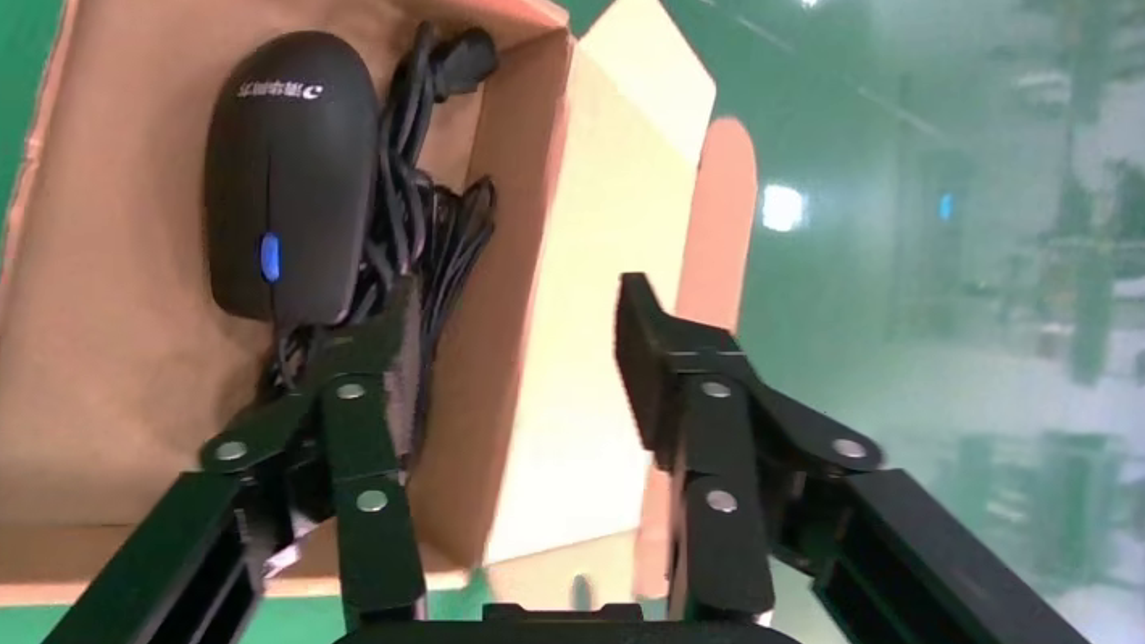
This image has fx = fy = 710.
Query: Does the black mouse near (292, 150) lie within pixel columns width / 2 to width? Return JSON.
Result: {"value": "no"}
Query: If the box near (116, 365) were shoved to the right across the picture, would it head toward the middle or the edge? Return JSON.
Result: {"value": "the middle"}
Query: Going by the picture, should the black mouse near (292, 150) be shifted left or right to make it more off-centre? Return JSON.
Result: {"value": "left"}
